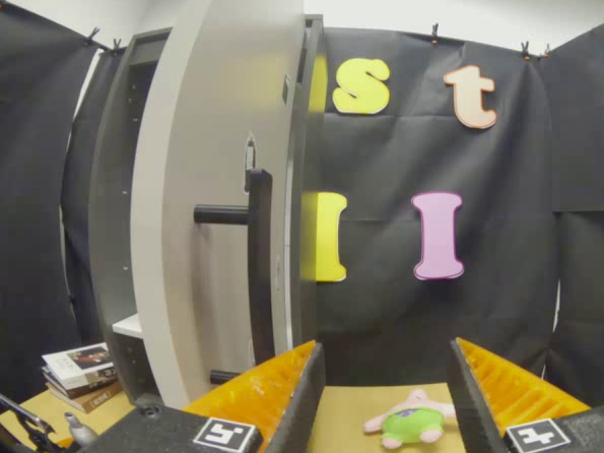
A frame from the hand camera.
Operator: Give the pixel coordinates of the plush toy. If it isn't there, say NOT_FOUND.
Robot: [410, 422]
Operator: What's the camera depth reading for the spot at [439, 89]?
Robot: around 95 centimeters
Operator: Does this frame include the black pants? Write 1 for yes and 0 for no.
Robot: 0
Operator: camera to the spot at [359, 335] distance pls
Robot: around 101 centimeters
